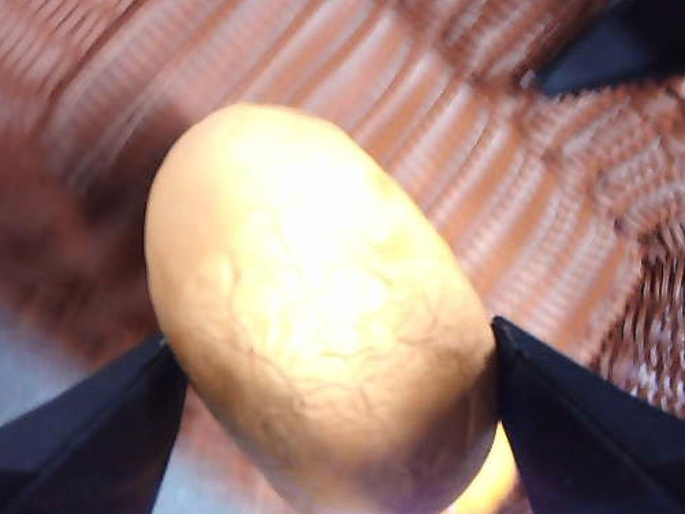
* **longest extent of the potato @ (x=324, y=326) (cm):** 8.1
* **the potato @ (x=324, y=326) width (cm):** 4.9
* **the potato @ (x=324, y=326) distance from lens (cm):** 9.7
